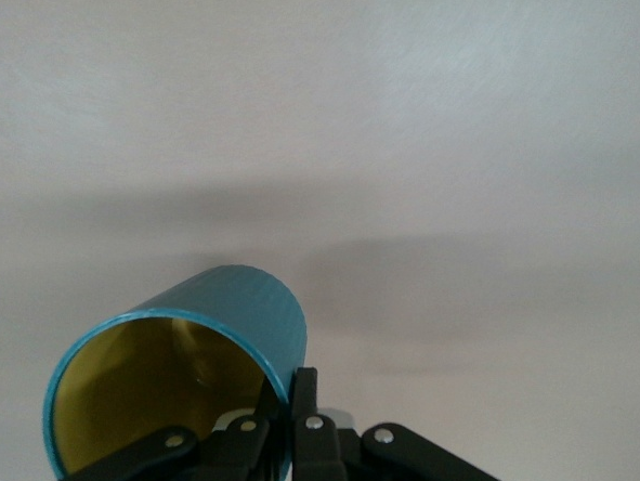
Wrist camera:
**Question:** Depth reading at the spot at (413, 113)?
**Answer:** Approx. 277mm.

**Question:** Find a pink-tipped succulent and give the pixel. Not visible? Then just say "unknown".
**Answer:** unknown

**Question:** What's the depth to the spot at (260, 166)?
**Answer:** Approx. 290mm.

